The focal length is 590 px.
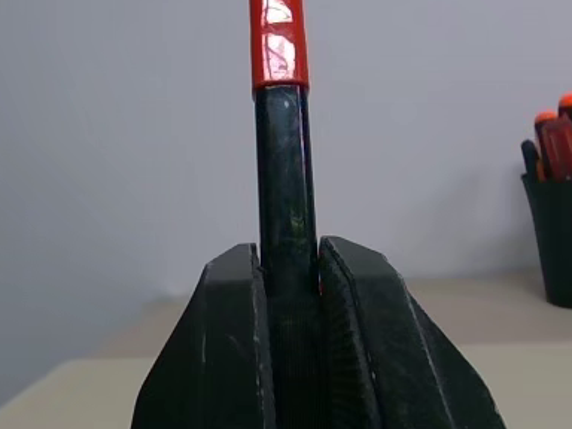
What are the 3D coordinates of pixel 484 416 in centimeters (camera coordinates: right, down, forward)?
(2.1, 2.1, 6.3)

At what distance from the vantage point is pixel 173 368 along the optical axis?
66mm

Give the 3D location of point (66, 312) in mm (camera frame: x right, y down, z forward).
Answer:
(-294, 131, 768)

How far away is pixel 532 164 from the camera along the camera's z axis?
0.54 metres

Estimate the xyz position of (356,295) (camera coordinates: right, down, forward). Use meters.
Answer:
(0.009, 0.010, 0.075)

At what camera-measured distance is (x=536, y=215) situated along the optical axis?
0.55 meters

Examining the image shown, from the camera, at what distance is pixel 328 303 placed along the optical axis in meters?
0.09

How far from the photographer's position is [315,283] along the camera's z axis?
0.09m

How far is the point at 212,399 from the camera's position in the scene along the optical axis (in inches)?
2.39

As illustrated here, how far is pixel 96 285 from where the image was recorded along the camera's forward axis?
0.76 meters

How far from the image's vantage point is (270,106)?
0.346ft

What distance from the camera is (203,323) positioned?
0.07 m
